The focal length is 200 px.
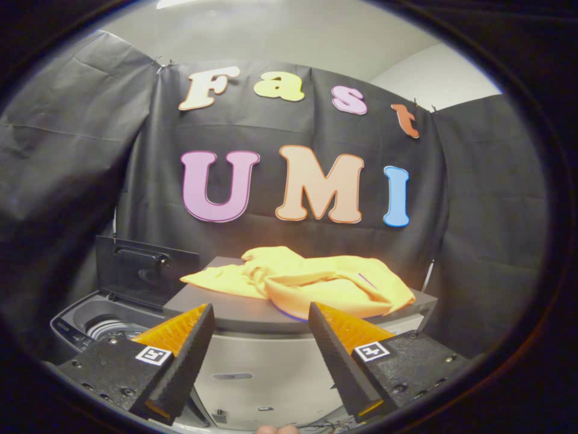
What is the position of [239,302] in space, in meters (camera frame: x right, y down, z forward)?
(-0.054, 0.112, 0.199)

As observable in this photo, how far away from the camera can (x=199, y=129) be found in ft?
2.143

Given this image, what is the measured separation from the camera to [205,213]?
683 millimetres

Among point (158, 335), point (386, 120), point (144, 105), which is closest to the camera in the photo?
point (158, 335)

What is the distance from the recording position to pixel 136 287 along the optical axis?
0.402 m

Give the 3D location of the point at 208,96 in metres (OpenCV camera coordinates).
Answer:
(-0.319, -0.603, 0.641)

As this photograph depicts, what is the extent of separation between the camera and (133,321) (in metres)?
0.368

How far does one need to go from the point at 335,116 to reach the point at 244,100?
391 millimetres

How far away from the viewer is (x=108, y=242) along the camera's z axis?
1.251ft

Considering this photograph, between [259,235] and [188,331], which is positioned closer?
[188,331]

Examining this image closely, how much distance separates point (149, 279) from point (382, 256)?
885 millimetres

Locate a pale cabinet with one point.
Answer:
[260,374]

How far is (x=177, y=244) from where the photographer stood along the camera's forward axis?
0.655 metres

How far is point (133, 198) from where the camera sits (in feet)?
1.867

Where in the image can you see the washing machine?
(73, 328)

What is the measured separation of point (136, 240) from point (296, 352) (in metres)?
0.722

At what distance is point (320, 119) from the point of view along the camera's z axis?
73.0 cm

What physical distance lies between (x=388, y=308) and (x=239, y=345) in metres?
0.162

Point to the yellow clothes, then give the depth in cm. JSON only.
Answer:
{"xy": [308, 280], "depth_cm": 21.0}

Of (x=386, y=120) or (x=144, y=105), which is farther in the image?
(x=386, y=120)
